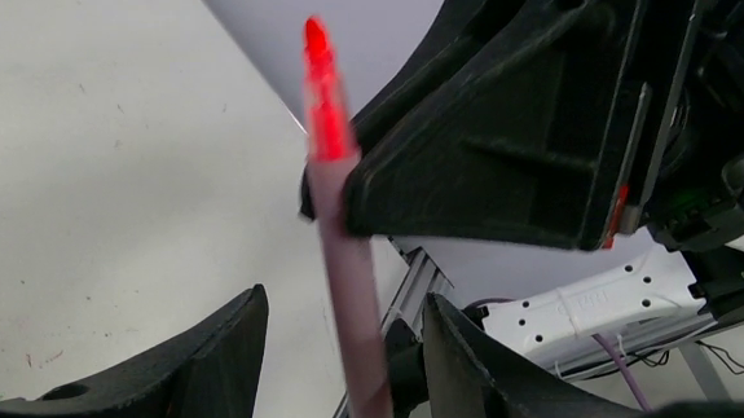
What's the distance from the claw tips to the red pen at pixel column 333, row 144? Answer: 60 millimeters
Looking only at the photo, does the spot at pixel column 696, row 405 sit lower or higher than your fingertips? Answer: lower
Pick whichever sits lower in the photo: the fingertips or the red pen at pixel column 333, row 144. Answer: the fingertips
